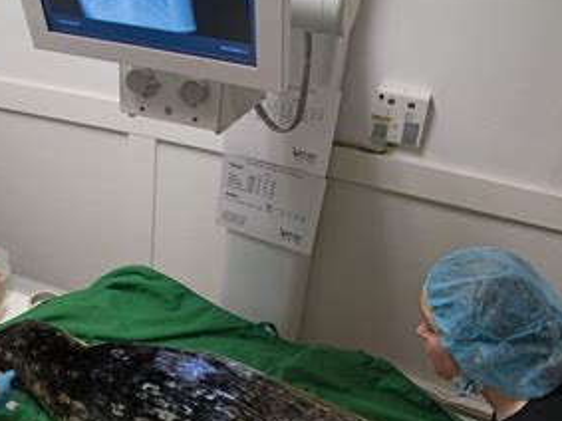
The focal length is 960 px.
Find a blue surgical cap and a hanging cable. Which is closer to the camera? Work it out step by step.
Blue surgical cap: pixel (503, 322), depth ≈ 164.7 cm
Hanging cable: pixel (300, 96), depth ≈ 204.7 cm
Comparison: 164.7 < 204.7
Answer: blue surgical cap
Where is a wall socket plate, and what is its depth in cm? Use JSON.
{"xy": [400, 114], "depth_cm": 219.6}
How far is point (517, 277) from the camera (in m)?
1.654
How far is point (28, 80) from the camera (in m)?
2.645
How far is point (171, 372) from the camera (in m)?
2.065
